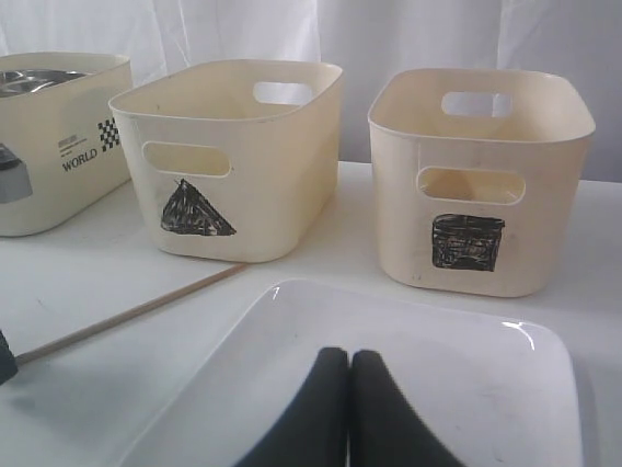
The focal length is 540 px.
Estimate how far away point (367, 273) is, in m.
0.496
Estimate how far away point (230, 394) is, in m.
0.359
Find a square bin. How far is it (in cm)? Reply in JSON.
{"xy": [548, 219], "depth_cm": 39.9}
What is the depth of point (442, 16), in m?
0.695
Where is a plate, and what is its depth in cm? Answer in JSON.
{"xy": [438, 384], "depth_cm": 36.4}
